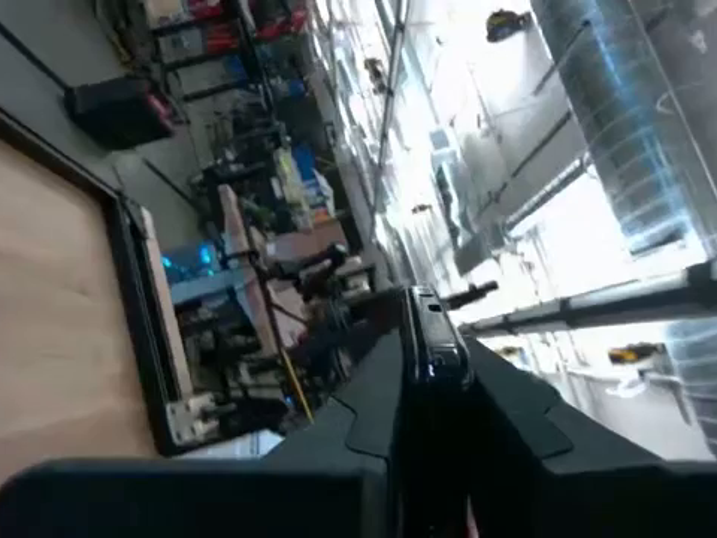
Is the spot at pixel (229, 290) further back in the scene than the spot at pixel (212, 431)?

yes

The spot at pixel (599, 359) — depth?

The distance from the camera to the spot at pixel (599, 359) comes out to 3.62 metres.

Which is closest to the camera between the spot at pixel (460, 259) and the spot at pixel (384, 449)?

Of the spot at pixel (460, 259) and the spot at pixel (384, 449), the camera is closer to the spot at pixel (384, 449).

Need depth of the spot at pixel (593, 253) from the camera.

The range from the camera to the spot at pixel (593, 253) is 3.22 metres.

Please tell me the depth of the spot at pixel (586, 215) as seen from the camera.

By my estimate, the spot at pixel (586, 215) is 3.22 metres from the camera.

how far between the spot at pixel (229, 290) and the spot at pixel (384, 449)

Between the spot at pixel (229, 290) and the spot at pixel (384, 449), the distance is 2.39 metres.

